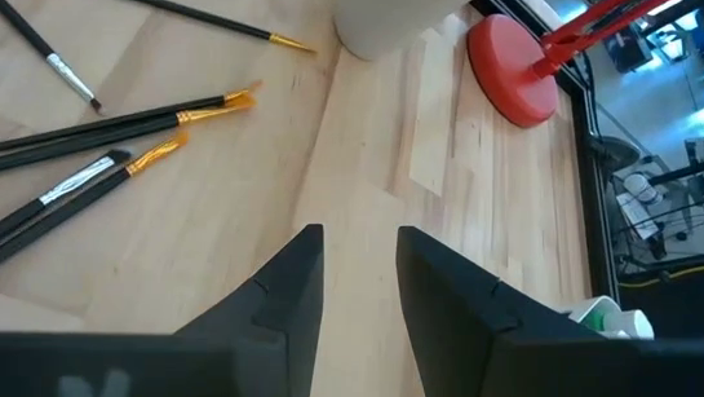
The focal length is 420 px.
The side-to-side move that centers the gripper on the gold ferrule at column 173, row 144 is 10.1 cm to the left.
The end effector points straight at the silver ferrule at column 65, row 71 after shifting 15.4 cm to the left and 4.0 cm up.
For the fingertips to be even with the silver ferrule at column 65, row 71, the arm must advance 14.0 cm.
Along the gripper's pointing direction, the gold ferrule at column 173, row 144 lies ahead of the fingertips by 14.7 cm.
